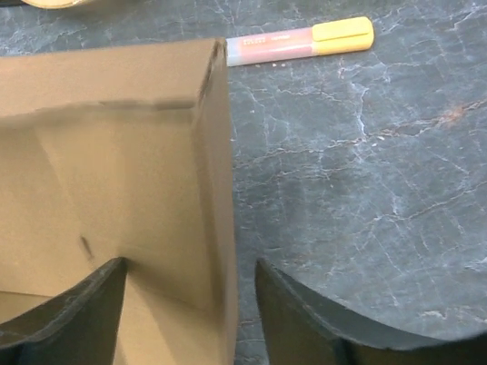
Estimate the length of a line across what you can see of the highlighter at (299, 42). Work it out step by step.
Physical size ~ 2.2 cm
Endpoints: (298, 29), (302, 58)
Size in pixels = sqrt((302 - 298)**2 + (58 - 29)**2) = 29 px
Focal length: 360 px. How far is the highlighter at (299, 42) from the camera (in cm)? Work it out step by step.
Depth = focal length * physical size / size in pixels = 360 * 2.2 / 29 = 27.3 cm
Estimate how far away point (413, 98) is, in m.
0.26
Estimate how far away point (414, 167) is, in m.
0.25
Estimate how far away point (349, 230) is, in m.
0.24
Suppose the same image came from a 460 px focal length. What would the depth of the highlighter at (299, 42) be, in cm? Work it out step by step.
Depth = focal length * physical size / size in pixels = 460 * 2.2 / 29 = 34.9 cm
